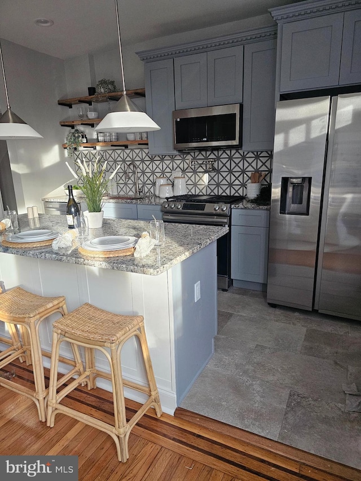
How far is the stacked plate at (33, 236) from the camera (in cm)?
208.8
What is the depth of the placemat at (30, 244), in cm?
195.9
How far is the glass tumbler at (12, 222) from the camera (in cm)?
236.9
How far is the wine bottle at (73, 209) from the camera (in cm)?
243.8
